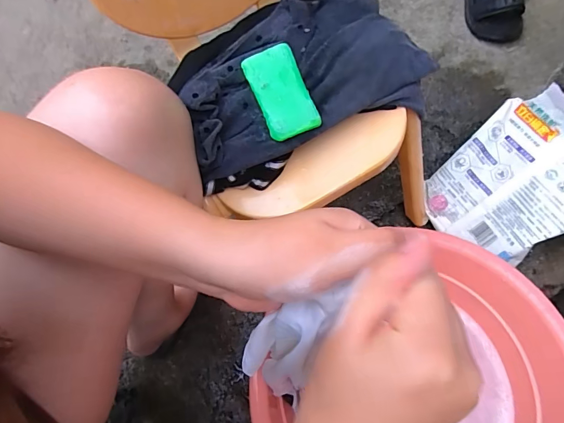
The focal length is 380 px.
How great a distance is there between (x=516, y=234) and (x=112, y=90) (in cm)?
61.9

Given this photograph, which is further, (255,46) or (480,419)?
(480,419)

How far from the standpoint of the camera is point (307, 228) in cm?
20.7

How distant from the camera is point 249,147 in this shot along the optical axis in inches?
17.26

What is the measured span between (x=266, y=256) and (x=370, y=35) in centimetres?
36.5

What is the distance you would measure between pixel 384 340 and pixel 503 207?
58.7 centimetres

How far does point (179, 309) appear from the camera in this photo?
0.625 m

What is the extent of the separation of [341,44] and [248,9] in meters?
0.158

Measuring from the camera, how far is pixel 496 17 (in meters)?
0.755

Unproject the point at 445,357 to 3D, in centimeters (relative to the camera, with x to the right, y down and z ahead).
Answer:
(6.6, 5.9, 15.4)

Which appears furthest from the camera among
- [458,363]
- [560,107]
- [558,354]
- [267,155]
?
[560,107]

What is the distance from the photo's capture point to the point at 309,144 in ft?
1.573

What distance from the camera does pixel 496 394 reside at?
57.9cm

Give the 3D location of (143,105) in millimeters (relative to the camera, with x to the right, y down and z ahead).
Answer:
(-119, -90, 330)

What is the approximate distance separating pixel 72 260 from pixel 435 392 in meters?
0.247

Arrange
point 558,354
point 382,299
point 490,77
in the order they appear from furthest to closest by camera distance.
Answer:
point 490,77, point 558,354, point 382,299

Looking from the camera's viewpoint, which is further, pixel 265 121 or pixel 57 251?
pixel 265 121

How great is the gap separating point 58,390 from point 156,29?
0.420 m

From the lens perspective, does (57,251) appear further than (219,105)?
No

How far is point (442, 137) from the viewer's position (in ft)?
2.512

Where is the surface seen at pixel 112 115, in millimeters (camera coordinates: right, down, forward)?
(-141, -79, 319)

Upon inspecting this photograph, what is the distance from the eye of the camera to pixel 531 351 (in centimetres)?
54.5

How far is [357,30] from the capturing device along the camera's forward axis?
455 mm
